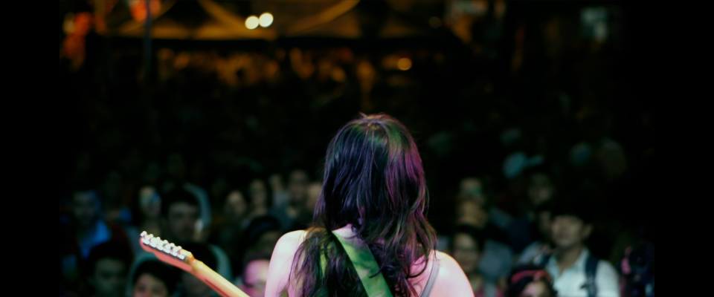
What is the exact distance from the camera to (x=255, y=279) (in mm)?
4910

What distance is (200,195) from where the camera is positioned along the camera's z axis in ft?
24.3

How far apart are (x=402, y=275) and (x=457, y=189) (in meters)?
6.36

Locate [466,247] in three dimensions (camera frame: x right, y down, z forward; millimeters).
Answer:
(720, 652, 5660)

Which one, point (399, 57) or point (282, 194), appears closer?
point (282, 194)

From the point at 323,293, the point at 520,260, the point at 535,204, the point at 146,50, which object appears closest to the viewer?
the point at 323,293

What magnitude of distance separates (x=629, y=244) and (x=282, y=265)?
12.4 ft

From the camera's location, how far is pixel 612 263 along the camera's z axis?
5.50 meters

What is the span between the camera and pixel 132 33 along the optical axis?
1232 centimetres

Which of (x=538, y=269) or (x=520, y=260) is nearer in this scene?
(x=538, y=269)

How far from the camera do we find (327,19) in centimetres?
1204

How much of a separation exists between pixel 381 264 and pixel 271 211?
202 inches

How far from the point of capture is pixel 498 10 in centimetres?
1745

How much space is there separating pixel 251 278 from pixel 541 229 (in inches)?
96.4

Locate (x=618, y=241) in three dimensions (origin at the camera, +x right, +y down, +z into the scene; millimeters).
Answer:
(1720, 614, 5672)

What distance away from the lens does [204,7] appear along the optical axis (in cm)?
1248

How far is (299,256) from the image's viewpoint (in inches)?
85.4

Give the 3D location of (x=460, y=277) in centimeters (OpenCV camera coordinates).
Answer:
(27, 33, 220)

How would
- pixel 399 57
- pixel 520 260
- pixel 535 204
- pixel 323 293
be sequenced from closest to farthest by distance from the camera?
pixel 323 293
pixel 520 260
pixel 535 204
pixel 399 57

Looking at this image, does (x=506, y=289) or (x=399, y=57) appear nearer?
(x=506, y=289)

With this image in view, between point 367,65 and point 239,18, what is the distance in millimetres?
5491

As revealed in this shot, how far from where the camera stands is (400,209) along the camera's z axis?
2164 millimetres

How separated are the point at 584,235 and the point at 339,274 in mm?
3877
